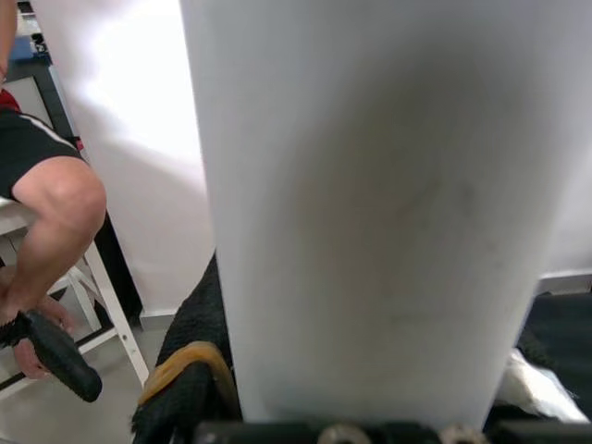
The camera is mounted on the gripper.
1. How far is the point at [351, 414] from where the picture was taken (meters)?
0.066 meters
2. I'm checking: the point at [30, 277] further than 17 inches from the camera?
yes
